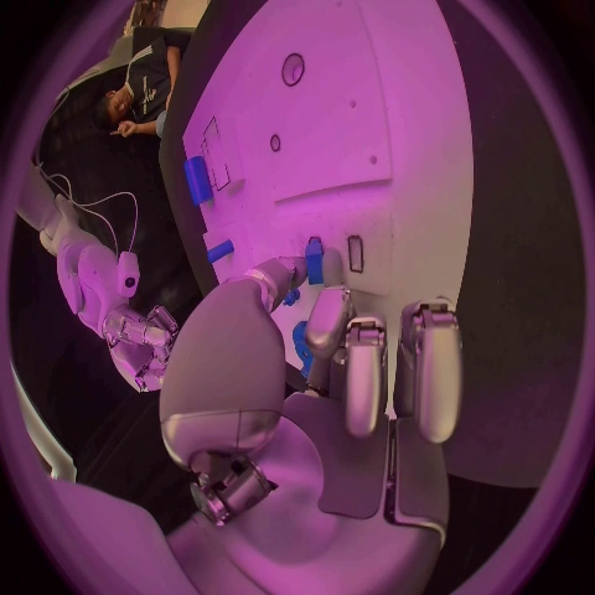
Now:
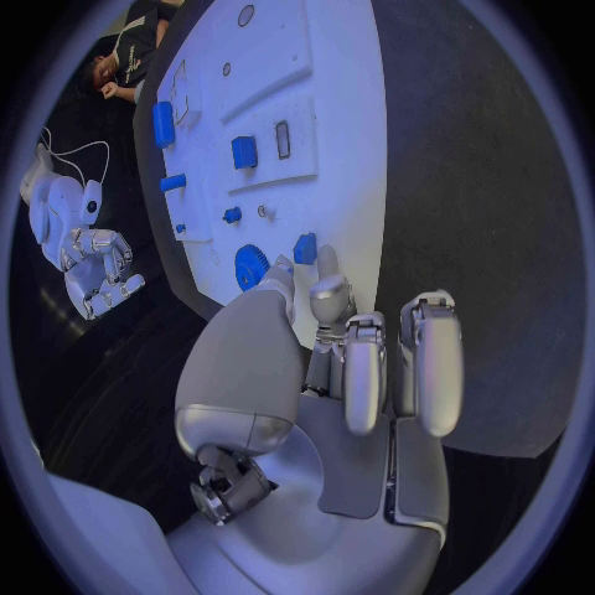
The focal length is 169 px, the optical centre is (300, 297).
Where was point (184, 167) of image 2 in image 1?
[229, 233]
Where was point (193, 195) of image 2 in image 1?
[243, 262]
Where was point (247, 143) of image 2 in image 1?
[314, 250]
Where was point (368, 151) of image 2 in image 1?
[442, 282]
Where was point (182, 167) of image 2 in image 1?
[227, 233]
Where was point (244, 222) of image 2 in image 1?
[303, 301]
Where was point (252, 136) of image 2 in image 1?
[317, 237]
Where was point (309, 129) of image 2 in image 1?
[386, 250]
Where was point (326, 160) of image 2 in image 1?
[400, 281]
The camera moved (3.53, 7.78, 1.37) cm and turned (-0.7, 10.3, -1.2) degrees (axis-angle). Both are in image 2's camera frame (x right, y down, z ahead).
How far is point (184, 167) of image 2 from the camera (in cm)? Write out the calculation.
In image 1: (229, 233)
Lens distortion: too large to triangulate
Depth by eye ≈ 20.2 cm
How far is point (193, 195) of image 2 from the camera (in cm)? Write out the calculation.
In image 1: (243, 262)
Lens distortion: too large to triangulate
Depth by eye ≈ 20.8 cm
